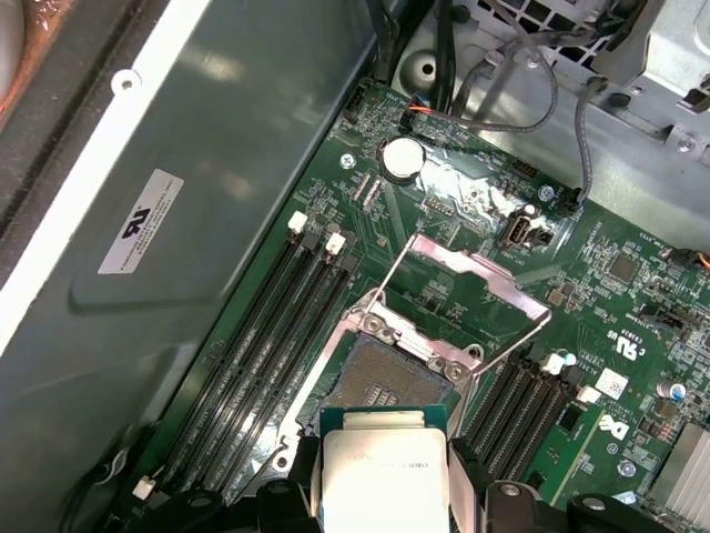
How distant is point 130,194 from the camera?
0.102 meters

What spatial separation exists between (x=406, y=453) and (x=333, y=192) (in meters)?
0.129

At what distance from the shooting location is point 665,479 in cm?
20.8

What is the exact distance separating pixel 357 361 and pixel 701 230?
0.640ft

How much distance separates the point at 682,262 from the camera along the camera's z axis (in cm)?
21.3

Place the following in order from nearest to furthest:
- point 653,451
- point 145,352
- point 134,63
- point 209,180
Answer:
1. point 134,63
2. point 209,180
3. point 145,352
4. point 653,451

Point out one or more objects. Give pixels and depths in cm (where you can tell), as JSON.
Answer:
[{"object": "cpu cover", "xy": [487, 275]}, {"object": "socket", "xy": [377, 382], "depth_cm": 21.5}, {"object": "board", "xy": [622, 278], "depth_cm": 21.7}]

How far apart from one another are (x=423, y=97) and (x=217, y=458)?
215 millimetres

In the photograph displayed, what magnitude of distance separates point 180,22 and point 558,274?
0.657 ft

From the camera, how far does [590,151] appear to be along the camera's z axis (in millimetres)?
233

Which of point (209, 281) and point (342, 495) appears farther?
point (209, 281)

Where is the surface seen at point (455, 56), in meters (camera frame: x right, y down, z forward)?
(0.056, -0.118, 0.239)

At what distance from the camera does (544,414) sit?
0.211 m

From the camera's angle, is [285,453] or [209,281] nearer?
[209,281]

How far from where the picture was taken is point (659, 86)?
139 mm

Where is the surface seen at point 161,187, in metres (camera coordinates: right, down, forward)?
(-0.049, -0.022, 0.112)

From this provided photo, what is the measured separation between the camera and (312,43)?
15.4cm

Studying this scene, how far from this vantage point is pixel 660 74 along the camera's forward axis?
5.47 inches
